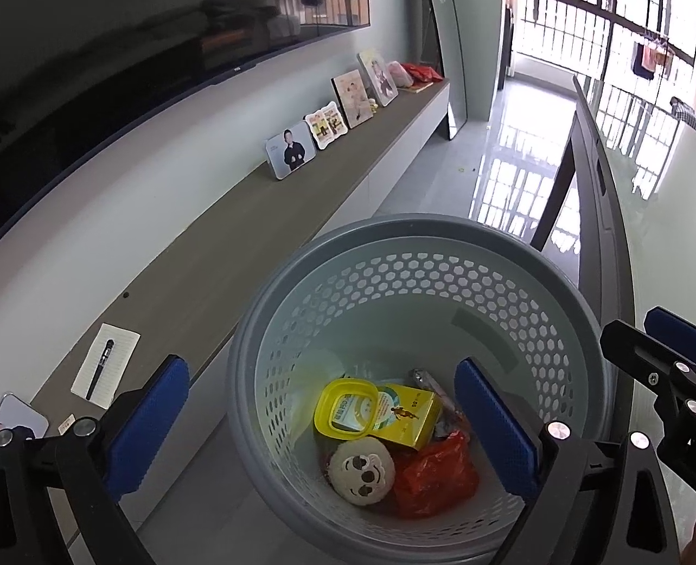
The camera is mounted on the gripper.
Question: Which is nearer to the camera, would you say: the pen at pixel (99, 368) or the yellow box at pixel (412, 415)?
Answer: Looks like the yellow box.

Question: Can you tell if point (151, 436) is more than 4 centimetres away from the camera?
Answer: yes

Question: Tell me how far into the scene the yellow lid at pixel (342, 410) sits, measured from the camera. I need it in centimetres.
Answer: Somewhere near 30.8 centimetres.

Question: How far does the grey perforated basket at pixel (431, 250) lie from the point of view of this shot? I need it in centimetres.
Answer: 28.5 centimetres, roughly.

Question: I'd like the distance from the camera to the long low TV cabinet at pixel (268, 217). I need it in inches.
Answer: Around 30.2 inches.

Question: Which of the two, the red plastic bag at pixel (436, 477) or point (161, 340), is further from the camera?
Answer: The farther one is point (161, 340).

